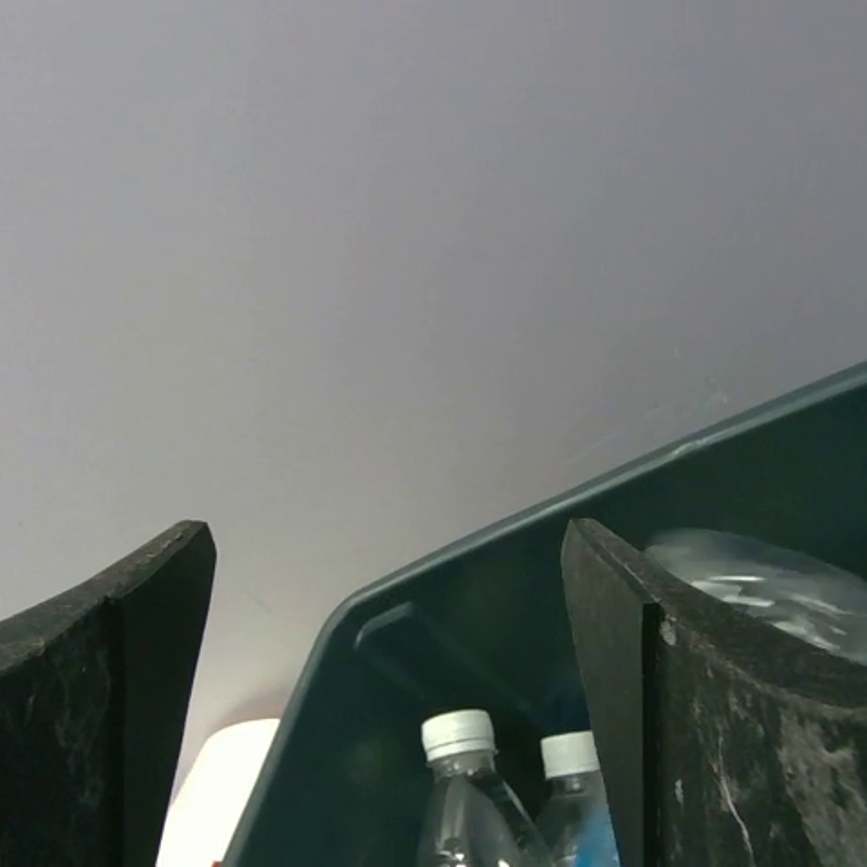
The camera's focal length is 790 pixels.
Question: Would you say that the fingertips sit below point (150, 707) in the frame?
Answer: Nope

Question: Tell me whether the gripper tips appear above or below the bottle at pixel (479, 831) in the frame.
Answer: Above

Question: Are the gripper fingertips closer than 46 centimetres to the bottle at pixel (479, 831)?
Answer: Yep

